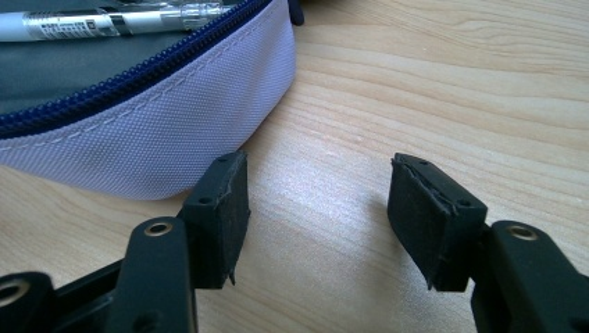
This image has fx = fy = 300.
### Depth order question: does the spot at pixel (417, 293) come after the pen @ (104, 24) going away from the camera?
no

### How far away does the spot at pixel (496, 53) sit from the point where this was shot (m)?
The depth is 0.149 meters.

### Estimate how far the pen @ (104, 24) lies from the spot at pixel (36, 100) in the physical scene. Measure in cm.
approx 4.4 centimeters

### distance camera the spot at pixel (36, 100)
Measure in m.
Its depth is about 0.122 meters.

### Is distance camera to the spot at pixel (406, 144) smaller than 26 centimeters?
yes

